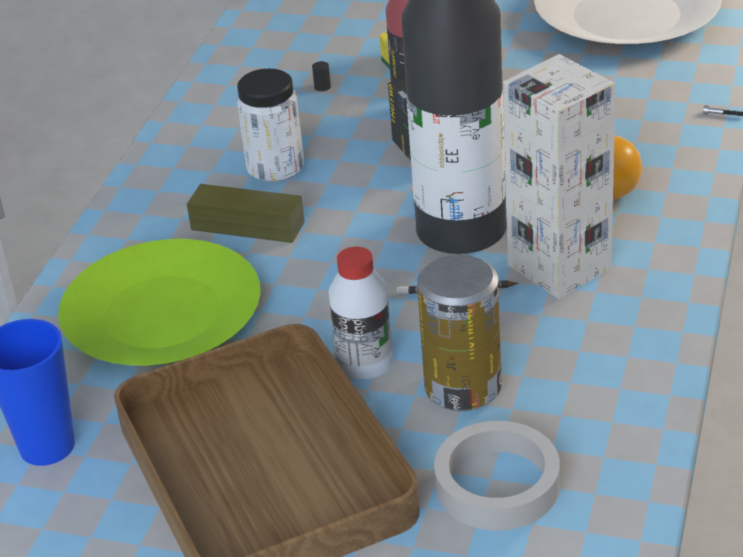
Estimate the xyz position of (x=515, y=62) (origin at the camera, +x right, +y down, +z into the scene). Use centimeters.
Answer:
(16.2, -24.2, 181.7)

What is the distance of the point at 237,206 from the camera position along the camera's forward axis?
157.6cm

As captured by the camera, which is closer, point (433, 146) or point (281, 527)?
point (281, 527)

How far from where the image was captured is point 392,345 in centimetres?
141.7

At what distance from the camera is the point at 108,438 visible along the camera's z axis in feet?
4.51

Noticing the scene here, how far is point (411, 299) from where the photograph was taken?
1494mm

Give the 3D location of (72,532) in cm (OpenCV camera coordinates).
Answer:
(-23.8, 20.2, 129.0)

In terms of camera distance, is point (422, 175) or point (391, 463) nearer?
point (391, 463)

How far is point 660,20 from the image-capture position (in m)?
1.86

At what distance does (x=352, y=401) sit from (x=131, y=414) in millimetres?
194

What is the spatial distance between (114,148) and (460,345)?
208.0 centimetres

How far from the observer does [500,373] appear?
137.0 cm

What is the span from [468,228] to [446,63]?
180 millimetres

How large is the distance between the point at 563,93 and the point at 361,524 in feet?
1.34

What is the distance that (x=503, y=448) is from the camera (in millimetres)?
1323

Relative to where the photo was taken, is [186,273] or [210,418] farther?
[186,273]

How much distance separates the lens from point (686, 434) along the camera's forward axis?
1.33 meters
